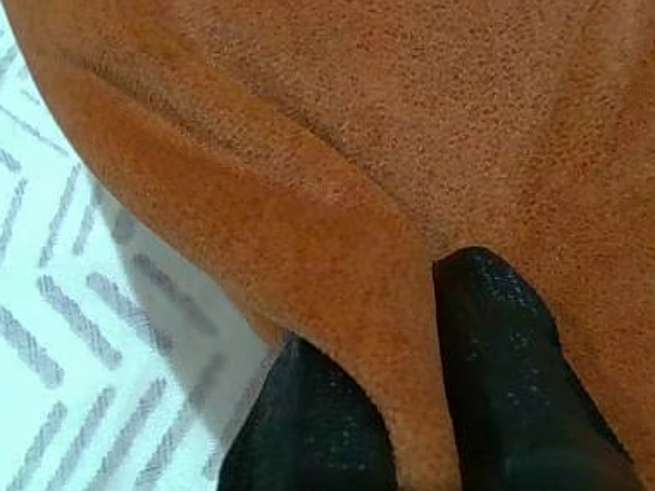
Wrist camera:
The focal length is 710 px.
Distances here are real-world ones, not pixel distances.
### Straight-line distance, the point at (633, 257) to the point at (97, 31)? Tell me briefly.
It's about 8.2 cm.

### How much more depth does the point at (12, 162) have than the point at (633, 257)? Tell me briefly.
The gap is 9.8 cm.

### Between the point at (335, 57) and the point at (76, 302), which is further from where the shot was taken? Tell me briefly.
The point at (76, 302), it's more distant.

### Estimate how far from the lens the point at (207, 216) is. Tell me briefly.
8.2 cm.

### How far is the point at (323, 147) from where the picture was taken? Tell me briefly.
Maybe 8.9 cm.

### Find the depth of the point at (97, 31). Tell me briefly.
Estimated at 9.6 cm.

### Give me the direct distance from the point at (323, 147) to the point at (207, 216). Tell me briefly.
About 1.8 cm.

